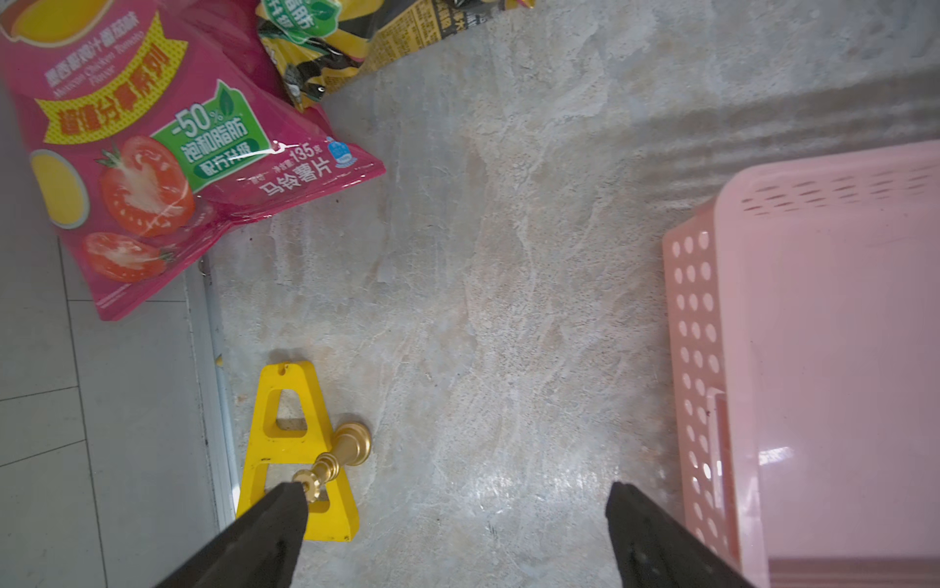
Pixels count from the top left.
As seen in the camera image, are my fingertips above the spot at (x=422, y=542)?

yes

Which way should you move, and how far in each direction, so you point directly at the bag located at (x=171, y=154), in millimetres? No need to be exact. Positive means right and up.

[-163, +75]

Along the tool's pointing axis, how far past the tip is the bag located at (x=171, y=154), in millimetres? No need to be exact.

141

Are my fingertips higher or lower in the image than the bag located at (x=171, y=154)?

lower

